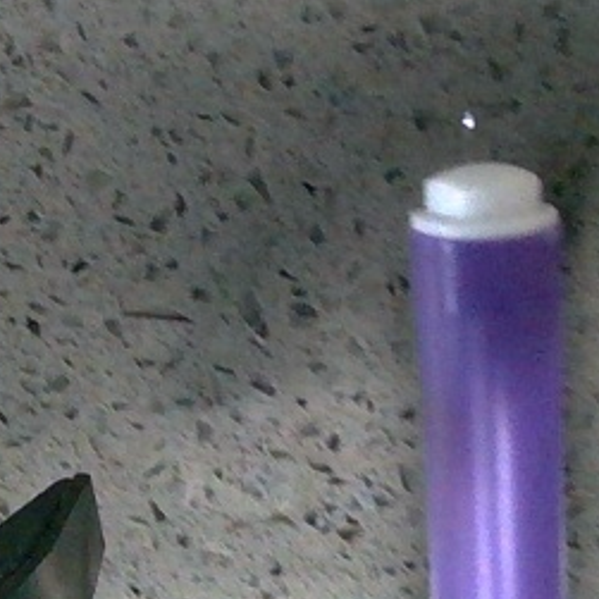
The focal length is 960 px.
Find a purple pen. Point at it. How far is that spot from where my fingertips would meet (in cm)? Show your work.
Where the fingertips would meet: pixel (467, 515), depth ≈ 10.2 cm
Purple pen: pixel (488, 227), depth ≈ 9.4 cm
Ahead = object depth − fingertip depth = 9.4 − 10.2 = -0.8 cm
Right of the fingertips ≈ 0.1 cm
Down from the fingertips ≈ -3.0 cm
Total distance = √(ahead² + right² + down²) = √((-0.8)² + 0.1² + (-3.0)²) = 3.1 cm
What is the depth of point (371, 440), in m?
0.115
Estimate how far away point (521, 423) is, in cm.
10.1
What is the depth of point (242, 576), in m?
0.122
